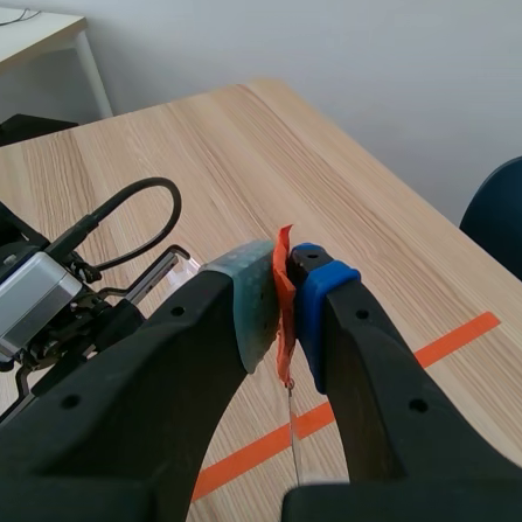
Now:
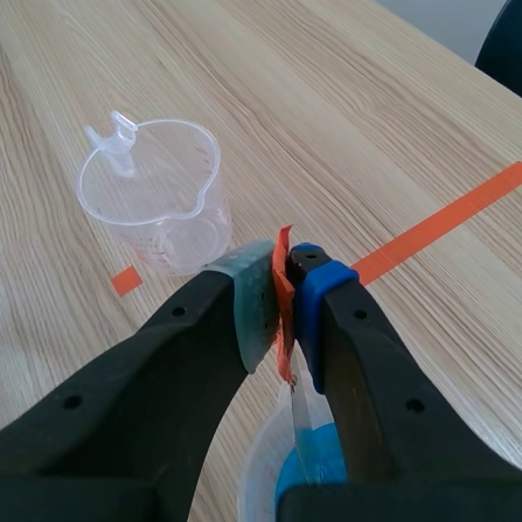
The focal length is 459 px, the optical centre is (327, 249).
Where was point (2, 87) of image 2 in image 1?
[86, 209]
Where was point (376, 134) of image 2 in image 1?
[379, 279]
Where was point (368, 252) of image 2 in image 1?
hidden
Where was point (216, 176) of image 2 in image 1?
hidden
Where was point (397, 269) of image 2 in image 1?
hidden
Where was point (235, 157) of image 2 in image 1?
hidden
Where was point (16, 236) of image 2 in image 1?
hidden
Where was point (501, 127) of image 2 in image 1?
[476, 282]
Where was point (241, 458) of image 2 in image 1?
out of view
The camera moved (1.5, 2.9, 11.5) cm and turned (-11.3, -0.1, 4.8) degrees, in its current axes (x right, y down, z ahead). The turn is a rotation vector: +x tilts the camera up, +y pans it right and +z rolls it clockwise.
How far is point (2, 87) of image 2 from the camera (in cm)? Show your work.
Same point in image 1: (86, 209)
Lens distortion: too large to triangulate
Estimated depth ≈ 49.5 cm
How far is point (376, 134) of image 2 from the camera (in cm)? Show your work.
Same point in image 1: (379, 279)
Lens distortion: small
With the camera's turn undone = (379, 279) rotated by (11.3, 0.1, -4.8) degrees = (379, 184)
Disparity in y = 184 - 134 = 50 px
Pixels from centre = 184 - 249 = -65 px
Depth = (focal length * move down - pixels from centre * move ahead) / disparity = (459 * 2.9 - (-65) * 11.5) / 50 = (1331.1 - (-747.5)) / 50 = 2078.6 / 50 = 41.6 cm
